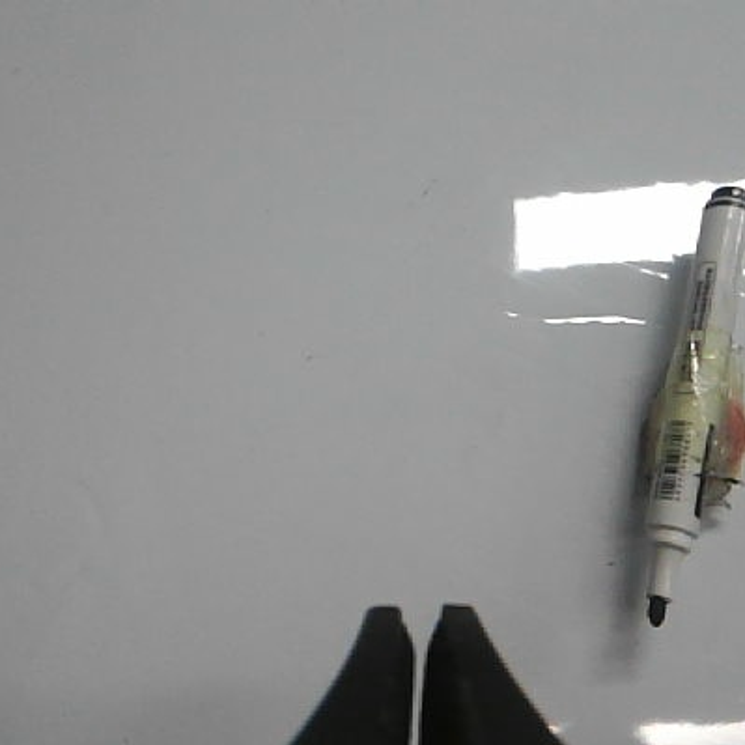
left or right from the gripper to the whiteboard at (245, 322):
Left
the white marker left-right relation to gripper:
Right
